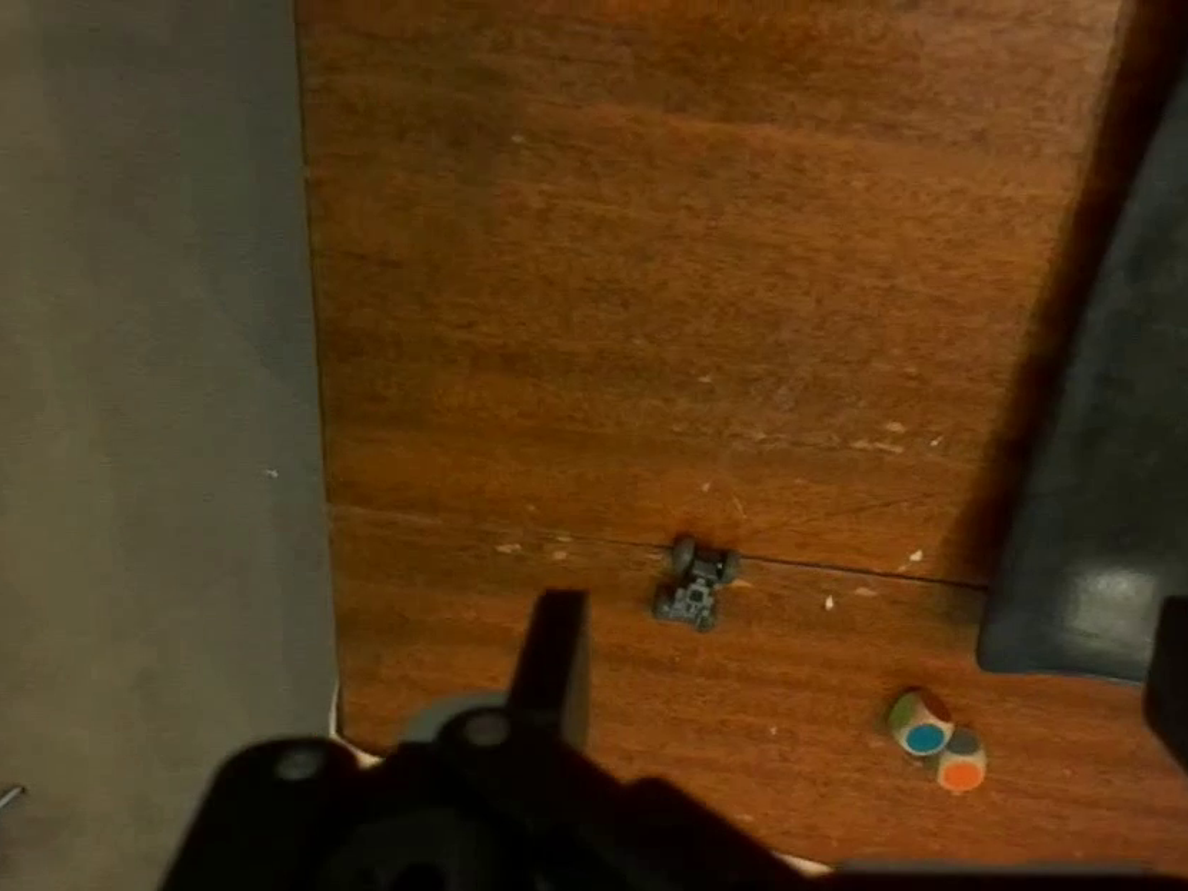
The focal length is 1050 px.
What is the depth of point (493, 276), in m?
0.362
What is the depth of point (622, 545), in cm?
41.7
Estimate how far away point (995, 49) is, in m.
0.318
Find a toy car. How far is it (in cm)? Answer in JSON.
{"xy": [696, 591], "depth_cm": 41.1}
